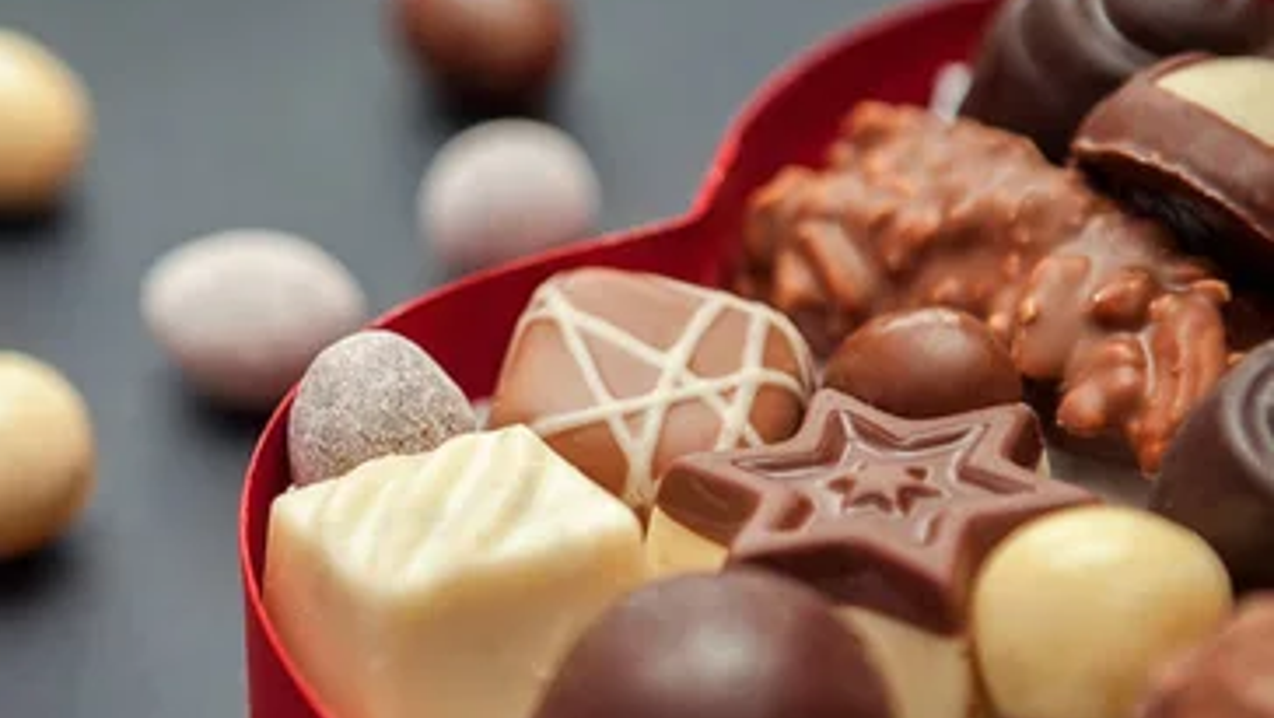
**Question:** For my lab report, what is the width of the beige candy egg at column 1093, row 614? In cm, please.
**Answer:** 1.9 cm or so.

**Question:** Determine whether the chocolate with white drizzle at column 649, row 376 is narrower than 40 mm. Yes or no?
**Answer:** yes

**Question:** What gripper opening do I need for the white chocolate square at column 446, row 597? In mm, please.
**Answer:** It's about 22 mm across.

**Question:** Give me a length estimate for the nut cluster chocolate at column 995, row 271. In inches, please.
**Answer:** Approximately 1.6 in.

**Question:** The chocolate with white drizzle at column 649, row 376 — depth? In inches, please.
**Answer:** That's 13.6 in.

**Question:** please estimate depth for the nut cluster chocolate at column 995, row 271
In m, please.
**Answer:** The nut cluster chocolate at column 995, row 271 sits about 0.357 m away.

